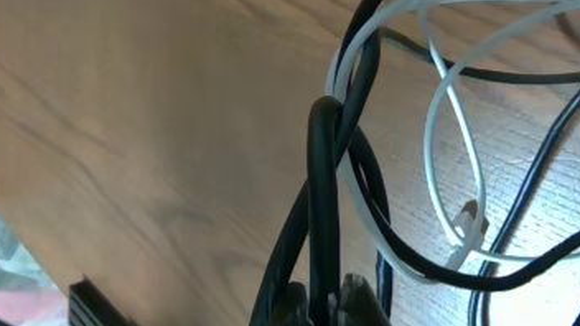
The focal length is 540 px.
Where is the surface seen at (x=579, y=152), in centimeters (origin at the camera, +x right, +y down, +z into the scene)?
(13.8, -0.5, 24.8)

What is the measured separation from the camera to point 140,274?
57.9 centimetres

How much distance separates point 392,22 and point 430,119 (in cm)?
6.2

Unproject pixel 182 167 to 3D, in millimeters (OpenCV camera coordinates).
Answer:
(-96, 3, 487)

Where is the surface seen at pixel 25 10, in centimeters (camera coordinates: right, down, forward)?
(-32.3, -18.8, 65.9)

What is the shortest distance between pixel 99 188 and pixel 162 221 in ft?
0.403

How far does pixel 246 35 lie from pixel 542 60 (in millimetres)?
215

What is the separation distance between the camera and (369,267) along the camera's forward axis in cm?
35.4

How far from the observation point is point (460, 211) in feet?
0.978

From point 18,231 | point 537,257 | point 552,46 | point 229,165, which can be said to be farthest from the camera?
point 18,231

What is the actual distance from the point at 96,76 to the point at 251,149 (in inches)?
9.56

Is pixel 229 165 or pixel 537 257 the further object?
pixel 229 165

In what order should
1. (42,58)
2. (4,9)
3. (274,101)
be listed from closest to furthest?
1. (274,101)
2. (42,58)
3. (4,9)

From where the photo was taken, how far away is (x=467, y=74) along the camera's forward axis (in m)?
0.279

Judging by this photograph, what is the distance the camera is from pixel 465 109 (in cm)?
28.4

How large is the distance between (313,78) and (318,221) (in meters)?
0.267

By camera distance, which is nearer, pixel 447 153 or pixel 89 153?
pixel 447 153

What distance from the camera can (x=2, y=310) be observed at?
3.510 feet

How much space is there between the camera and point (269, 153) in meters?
0.401

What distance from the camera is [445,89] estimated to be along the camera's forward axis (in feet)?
0.918

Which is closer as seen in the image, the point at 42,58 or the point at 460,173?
the point at 460,173

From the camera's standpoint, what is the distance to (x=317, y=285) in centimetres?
9.1

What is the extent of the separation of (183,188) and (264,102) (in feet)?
0.463
